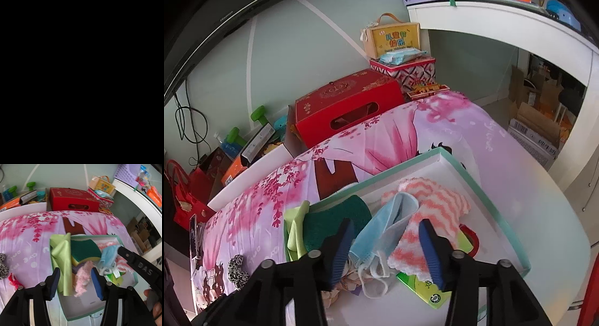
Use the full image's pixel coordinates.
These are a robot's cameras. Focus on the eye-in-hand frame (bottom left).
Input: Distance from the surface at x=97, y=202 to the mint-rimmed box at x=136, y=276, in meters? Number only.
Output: 0.519
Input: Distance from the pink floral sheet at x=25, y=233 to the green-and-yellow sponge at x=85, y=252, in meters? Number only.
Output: 0.222
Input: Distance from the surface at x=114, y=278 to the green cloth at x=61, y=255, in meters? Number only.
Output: 0.174
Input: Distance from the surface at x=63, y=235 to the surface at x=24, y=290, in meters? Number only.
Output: 0.190
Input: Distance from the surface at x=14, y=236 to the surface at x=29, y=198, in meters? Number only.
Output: 0.246
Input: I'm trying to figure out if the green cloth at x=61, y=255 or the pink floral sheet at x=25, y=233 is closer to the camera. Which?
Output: green cloth
